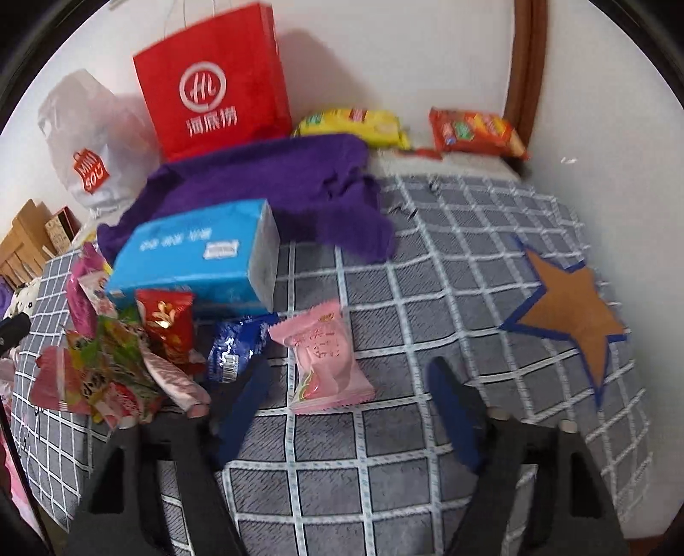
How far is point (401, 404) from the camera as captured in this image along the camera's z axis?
0.158 m

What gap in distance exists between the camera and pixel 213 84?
264 millimetres

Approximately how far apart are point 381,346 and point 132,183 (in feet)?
1.685

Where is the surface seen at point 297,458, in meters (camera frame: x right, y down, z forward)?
(-0.030, 0.102, 0.135)

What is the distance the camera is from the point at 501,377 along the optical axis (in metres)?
0.159

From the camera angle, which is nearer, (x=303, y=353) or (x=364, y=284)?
(x=303, y=353)

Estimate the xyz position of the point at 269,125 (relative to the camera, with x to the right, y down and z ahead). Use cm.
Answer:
(-12.1, -25.4, 33.5)

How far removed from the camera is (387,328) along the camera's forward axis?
193 millimetres

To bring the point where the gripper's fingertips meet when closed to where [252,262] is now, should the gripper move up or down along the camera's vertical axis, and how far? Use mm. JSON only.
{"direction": "up", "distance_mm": 56}

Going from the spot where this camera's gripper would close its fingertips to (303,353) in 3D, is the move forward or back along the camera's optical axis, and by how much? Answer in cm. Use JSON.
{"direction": "forward", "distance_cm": 3.9}

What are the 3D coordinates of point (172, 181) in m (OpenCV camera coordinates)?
(-0.300, -0.188, 0.347)

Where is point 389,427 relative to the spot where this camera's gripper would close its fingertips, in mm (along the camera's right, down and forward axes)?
(25, 48, 18)

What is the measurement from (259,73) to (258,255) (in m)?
0.300

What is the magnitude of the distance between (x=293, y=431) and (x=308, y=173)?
0.296 meters

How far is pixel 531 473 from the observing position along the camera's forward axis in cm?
11.1

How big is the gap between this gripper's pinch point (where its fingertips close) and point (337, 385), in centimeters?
3.6

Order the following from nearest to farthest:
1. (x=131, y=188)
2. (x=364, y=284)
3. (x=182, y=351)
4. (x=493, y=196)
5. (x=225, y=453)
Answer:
(x=225, y=453) → (x=182, y=351) → (x=364, y=284) → (x=493, y=196) → (x=131, y=188)

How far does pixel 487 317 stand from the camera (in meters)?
0.190

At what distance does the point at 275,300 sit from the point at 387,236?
4.46 inches

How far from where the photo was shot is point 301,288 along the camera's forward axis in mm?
219

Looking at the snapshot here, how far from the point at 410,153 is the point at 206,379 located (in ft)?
1.344

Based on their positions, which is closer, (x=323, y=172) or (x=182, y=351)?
(x=182, y=351)

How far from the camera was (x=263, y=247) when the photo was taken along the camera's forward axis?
19.5 cm

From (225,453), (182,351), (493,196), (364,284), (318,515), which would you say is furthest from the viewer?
(493,196)

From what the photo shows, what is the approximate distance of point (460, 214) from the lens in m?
0.267

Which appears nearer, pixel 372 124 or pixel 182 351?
pixel 182 351

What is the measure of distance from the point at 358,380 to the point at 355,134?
1.174 feet
